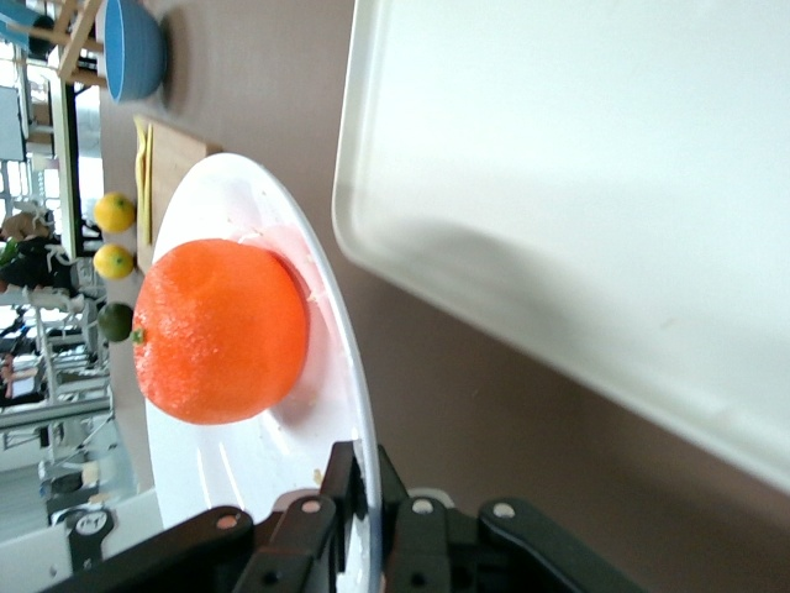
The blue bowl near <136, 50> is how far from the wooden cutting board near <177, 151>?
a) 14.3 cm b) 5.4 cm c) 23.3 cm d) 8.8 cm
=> a
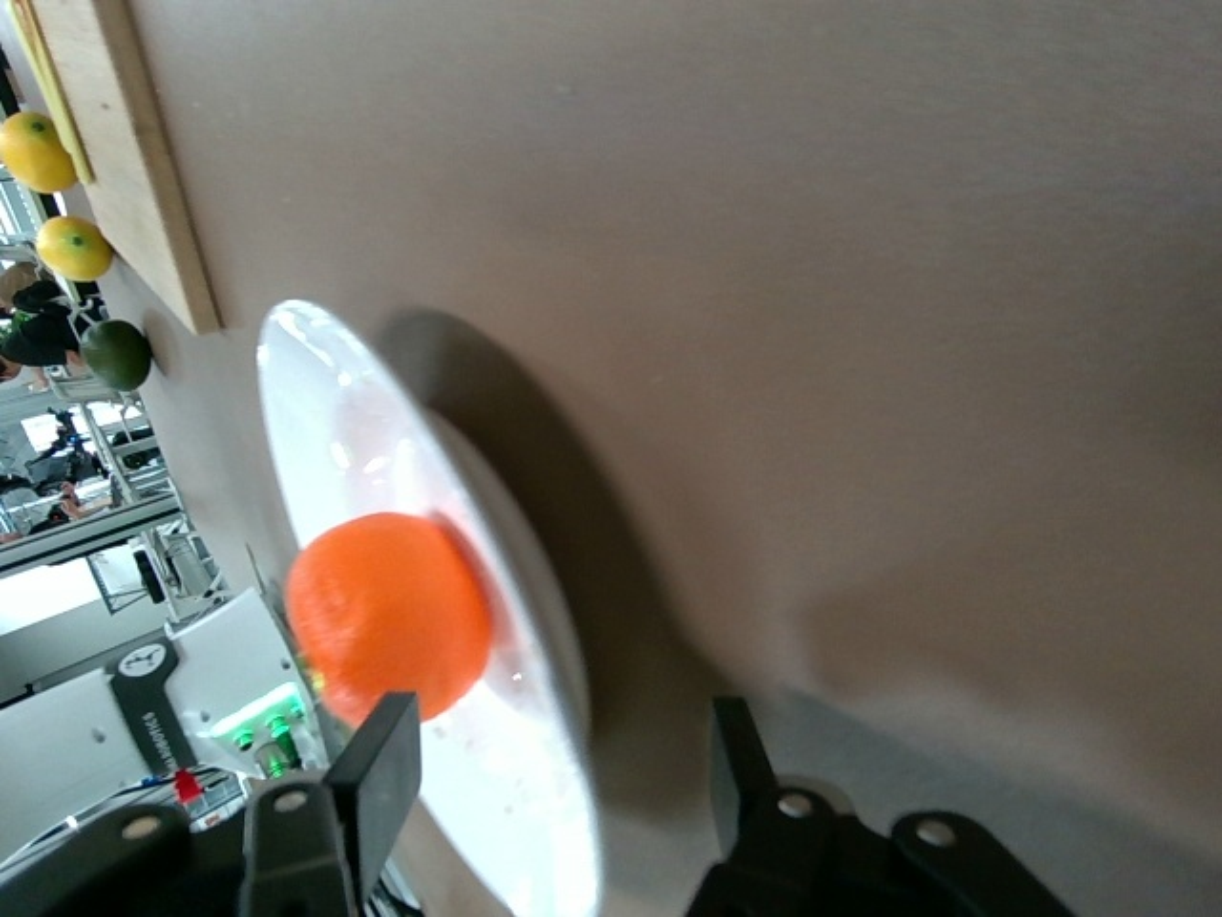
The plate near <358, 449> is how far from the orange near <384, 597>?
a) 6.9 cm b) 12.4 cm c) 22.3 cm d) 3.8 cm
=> a
